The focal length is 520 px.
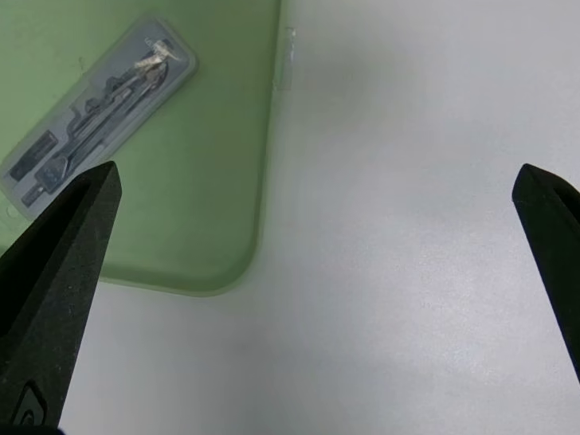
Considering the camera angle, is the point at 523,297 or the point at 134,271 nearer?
the point at 523,297

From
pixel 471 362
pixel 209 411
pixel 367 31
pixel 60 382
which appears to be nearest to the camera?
pixel 60 382

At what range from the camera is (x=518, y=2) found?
24.1 centimetres

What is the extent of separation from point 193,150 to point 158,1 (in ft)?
0.253

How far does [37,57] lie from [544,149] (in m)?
0.262

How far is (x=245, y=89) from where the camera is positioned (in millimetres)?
259

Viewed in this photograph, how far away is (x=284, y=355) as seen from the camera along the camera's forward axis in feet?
0.926

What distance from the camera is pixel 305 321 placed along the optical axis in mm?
278

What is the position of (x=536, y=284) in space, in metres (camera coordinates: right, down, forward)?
(0.122, 0.033, 0.261)

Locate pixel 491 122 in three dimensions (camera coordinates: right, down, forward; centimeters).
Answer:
(9.7, -4.6, 25.1)

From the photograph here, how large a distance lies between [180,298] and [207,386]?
5.2cm

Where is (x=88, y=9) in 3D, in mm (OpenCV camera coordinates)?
(-105, -108, 261)

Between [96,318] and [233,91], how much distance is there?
0.492 ft

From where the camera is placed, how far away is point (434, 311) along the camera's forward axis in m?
0.269

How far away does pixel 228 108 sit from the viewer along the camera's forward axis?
26.2cm

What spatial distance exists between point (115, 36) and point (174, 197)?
89mm

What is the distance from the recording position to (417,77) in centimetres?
25.1

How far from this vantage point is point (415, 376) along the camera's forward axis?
27.6 cm

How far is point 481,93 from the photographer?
0.817 ft

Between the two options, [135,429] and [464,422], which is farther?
[135,429]

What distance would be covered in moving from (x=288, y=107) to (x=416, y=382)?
0.519 ft

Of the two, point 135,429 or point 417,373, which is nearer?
point 417,373

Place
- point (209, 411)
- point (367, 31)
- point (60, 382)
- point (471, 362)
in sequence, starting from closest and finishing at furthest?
1. point (60, 382)
2. point (367, 31)
3. point (471, 362)
4. point (209, 411)
